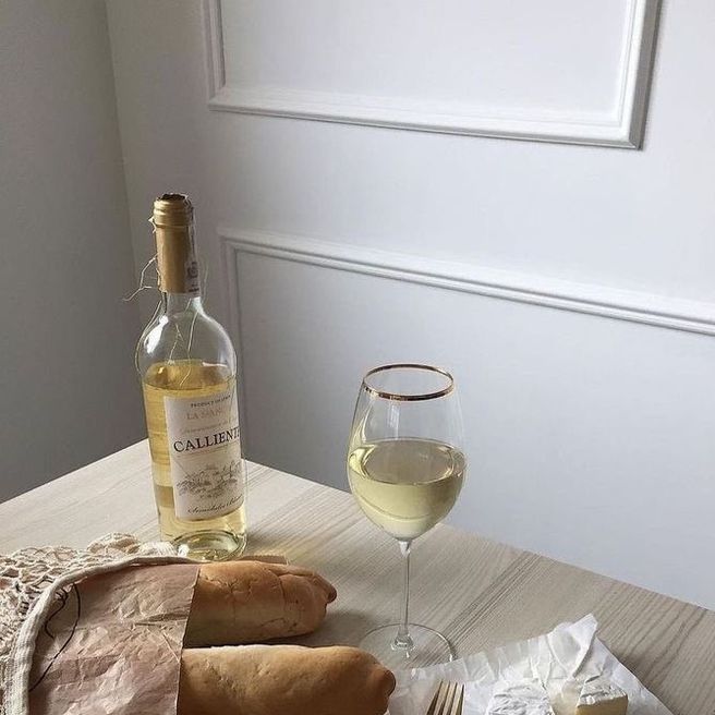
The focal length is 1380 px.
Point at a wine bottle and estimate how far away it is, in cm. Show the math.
Location: (192, 400)
Edges: (169, 194), (208, 557)
Apparent span = √((208 − 169)² + (557 − 194)²) = 365 px
Actual span ≈ 27.8 cm
Depth = focal length × actual span / apparent span = 1380 × 27.8 / 365 = 105.1 cm
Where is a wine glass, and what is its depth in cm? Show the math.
Location: (406, 481)
Edges: (406, 363), (408, 666)
Apparent span = √((408 − 406)² + (666 − 363)²) = 303 px
Actual span ≈ 21.2 cm
Depth = focal length × actual span / apparent span = 1380 × 21.2 / 303 = 96.6 cm
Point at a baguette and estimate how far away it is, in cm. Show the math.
Location: (280, 688)
Edges: (180, 690), (394, 686)
Apparent span = √((394 − 180)² + (690 − 686)²) = 214 px
Actual span ≈ 14.1 cm
Depth = focal length × actual span / apparent span = 1380 × 14.1 / 214 = 90.9 cm
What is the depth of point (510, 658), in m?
0.993
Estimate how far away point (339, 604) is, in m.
1.065
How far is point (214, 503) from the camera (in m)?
1.063
